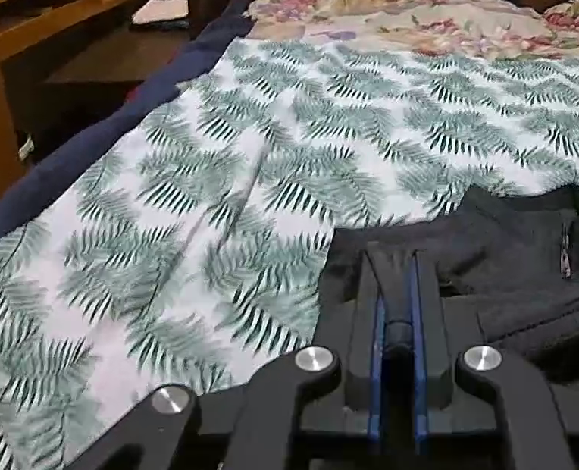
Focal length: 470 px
How far away from the viewer does the spot at [553, 273] sit? (in millimetres)

It's roughly 421 mm from the lens.

What's the camera-distance offset of the spot at [174, 292] beyond the spot at [242, 349]? (in millimetres)

Roughly 65 mm farther from the camera.

Is the spot at [352, 353] more in the foreground than the spot at [126, 376]? (Y/N)

Y

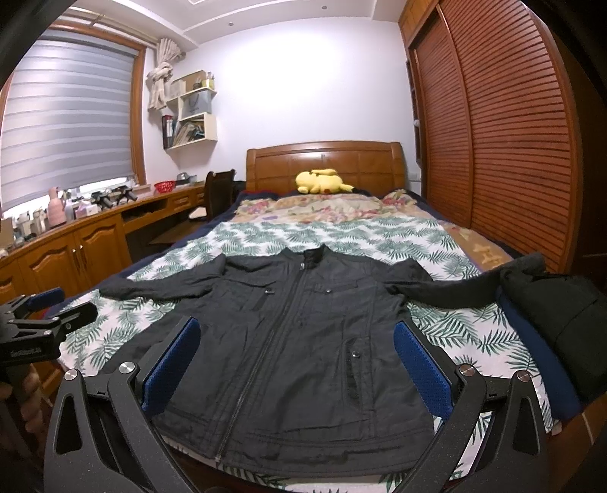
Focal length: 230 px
How far away from the viewer does the spot at [369, 193] sit? (in millimetres)

It's roughly 1792 mm from the lens.

What's the camera-distance offset of the spot at [302, 253] beyond the spot at [444, 287]? (in millimetres)

Roughly 370 mm farther from the camera.

Is the spot at [197, 144] more in the foreground than the spot at [249, 227]? (Y/N)

N

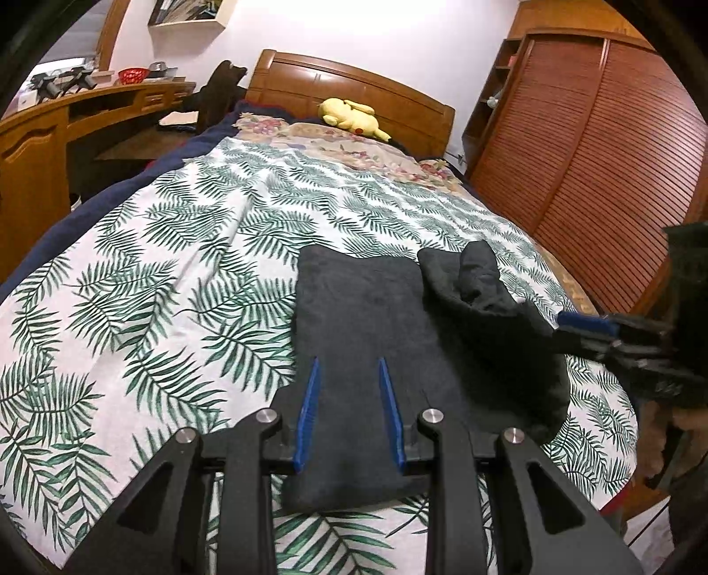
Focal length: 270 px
How far away from the viewer does the spot at [521, 294] sit? (in millimetres)

It's roughly 585 mm from the lens.

What's the camera-distance offset of the spot at [396, 155] beyond the spot at [350, 496]? (in millimetres)

Roughly 1254 mm farther from the camera.

Is the spot at [201, 363] more in the foreground than the spot at [326, 79]? (Y/N)

Y

